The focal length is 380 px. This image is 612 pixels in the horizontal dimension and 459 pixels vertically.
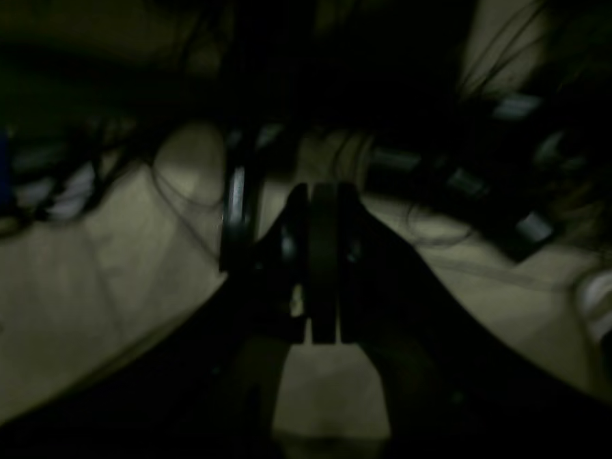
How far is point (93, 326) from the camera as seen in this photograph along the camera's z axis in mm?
211

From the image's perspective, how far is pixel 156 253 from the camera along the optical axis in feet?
0.629

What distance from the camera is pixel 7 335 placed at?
22.2cm

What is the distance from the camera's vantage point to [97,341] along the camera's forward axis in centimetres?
21.4

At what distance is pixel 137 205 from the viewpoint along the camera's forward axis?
18.7 cm

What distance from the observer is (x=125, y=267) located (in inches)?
7.77
